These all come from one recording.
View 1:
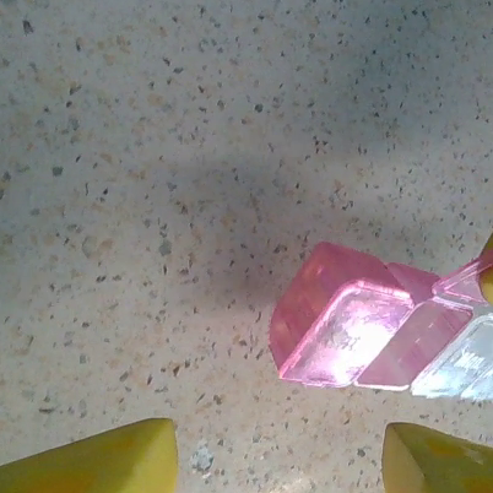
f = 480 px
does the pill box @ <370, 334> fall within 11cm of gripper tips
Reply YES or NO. YES.
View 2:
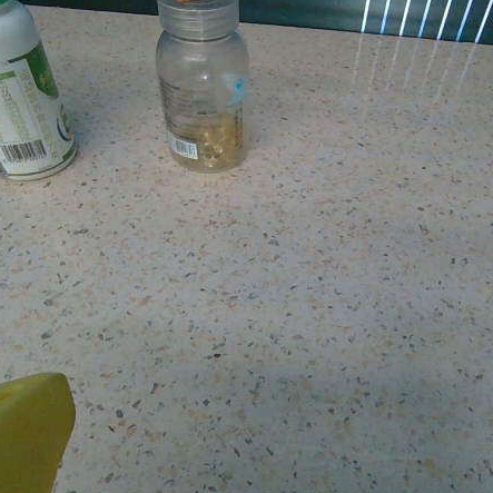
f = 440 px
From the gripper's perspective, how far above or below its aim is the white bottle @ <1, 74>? 4.9cm up.
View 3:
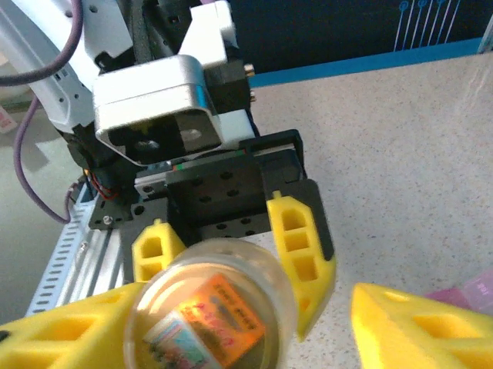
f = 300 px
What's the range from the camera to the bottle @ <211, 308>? Somewhere near 7.1cm.
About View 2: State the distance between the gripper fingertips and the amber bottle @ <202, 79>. Distance is 17.8cm.
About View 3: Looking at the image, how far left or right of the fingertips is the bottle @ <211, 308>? Estimate: 1.0cm to the left.
